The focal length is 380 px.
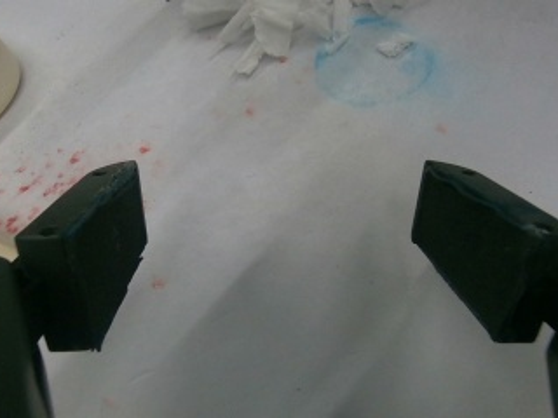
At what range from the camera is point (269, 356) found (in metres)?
0.106

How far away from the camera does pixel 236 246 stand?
0.124 metres

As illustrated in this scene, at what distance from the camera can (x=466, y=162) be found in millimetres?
124

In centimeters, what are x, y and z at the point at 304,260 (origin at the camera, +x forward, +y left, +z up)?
(11.8, -0.8, -1.6)

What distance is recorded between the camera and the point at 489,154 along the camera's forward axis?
0.407 feet

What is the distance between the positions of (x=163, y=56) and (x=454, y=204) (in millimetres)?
147

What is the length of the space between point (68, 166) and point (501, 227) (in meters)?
0.153

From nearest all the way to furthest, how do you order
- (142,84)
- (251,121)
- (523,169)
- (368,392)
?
(368,392) < (523,169) < (251,121) < (142,84)

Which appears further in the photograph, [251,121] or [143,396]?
[251,121]

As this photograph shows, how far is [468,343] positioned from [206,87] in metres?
0.132

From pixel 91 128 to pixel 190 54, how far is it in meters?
0.056

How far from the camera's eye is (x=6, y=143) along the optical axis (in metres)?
0.166

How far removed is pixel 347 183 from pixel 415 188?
0.070 feet

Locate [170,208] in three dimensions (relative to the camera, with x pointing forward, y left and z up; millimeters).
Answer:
(135, 40, 0)

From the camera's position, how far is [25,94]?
18.0cm

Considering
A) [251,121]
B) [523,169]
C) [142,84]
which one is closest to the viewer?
[523,169]

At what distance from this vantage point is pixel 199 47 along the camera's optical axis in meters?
0.173

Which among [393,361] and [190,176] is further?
[190,176]

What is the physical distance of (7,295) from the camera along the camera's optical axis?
59mm

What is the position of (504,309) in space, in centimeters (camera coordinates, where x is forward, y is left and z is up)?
(7.8, -4.5, -2.0)

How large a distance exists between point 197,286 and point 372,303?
2.10 inches

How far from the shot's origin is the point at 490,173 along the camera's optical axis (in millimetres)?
121

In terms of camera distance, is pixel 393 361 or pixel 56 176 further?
pixel 56 176
